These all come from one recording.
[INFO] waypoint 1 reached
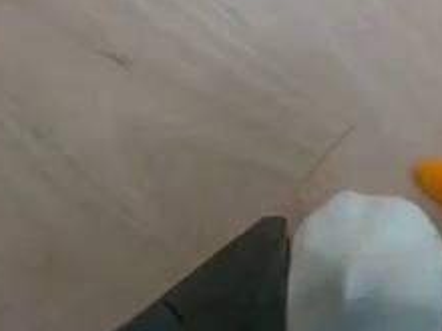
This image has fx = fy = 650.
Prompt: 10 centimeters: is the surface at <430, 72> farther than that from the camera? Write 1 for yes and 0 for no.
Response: 1

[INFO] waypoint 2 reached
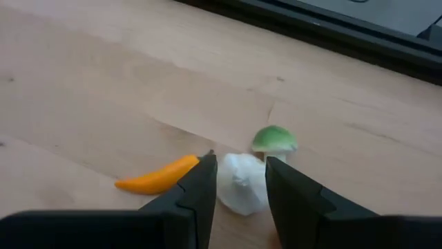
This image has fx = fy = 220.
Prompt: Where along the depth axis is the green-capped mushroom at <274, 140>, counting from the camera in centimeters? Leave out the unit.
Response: 13.2

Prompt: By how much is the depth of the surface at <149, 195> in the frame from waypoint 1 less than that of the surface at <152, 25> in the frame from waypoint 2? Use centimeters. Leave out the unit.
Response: 4.9

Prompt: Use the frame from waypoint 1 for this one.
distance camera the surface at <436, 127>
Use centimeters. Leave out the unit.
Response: 13.9

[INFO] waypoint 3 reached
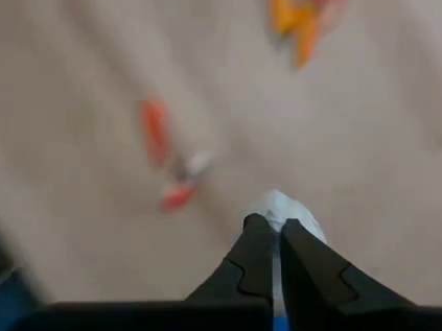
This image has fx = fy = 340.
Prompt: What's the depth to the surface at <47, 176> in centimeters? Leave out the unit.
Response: 31.1

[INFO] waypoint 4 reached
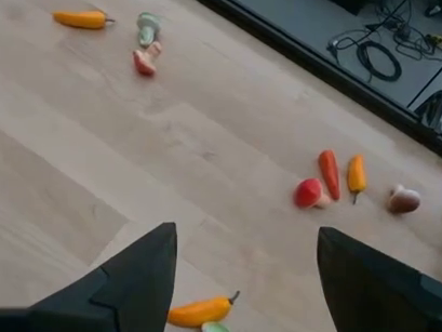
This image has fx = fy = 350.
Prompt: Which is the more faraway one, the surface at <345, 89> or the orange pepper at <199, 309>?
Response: surface at <345, 89>

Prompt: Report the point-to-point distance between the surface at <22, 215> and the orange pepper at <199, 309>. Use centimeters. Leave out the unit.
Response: 15.4

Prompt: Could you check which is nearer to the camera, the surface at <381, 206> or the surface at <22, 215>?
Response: surface at <22, 215>

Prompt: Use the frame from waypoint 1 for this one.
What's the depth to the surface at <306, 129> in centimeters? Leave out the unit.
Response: 14.1

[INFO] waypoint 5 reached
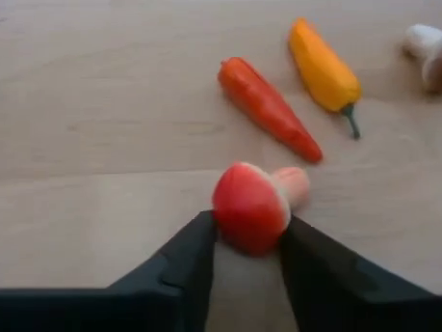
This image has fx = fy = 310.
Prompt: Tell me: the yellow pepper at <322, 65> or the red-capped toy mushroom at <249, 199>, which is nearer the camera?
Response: red-capped toy mushroom

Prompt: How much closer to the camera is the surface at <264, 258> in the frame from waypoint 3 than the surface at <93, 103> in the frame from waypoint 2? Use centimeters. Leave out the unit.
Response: 8.9

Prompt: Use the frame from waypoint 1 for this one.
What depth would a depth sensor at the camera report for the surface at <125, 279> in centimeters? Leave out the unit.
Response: 14.6

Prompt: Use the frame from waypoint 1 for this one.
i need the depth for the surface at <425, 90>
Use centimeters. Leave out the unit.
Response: 13.9

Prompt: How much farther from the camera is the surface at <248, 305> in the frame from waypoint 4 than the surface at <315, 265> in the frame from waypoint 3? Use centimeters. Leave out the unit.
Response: 20.7

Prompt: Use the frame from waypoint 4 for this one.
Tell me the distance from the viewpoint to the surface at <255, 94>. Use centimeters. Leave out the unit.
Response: 40.9

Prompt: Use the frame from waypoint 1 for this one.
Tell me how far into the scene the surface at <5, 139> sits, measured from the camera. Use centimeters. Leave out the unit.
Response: 14.6

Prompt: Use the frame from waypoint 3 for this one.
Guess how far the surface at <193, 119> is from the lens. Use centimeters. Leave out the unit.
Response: 30.1

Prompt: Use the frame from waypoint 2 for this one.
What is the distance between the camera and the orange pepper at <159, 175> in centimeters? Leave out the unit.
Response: 13.5

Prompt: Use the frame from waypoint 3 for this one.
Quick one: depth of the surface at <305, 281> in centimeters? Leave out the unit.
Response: 7.1

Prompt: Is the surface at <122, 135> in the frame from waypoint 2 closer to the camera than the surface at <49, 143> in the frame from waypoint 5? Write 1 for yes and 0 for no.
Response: 0

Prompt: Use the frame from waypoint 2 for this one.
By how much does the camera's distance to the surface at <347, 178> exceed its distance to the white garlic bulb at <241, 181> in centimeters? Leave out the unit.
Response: 2.4

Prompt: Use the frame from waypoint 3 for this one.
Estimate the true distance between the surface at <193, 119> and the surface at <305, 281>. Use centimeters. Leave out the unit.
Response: 24.2

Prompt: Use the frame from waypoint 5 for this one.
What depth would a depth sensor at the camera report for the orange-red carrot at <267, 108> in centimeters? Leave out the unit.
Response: 12.3

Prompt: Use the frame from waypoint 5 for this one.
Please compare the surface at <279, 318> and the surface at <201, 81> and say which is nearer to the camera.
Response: surface at <279, 318>

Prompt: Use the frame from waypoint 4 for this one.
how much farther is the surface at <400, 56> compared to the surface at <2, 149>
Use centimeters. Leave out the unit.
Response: 185.8

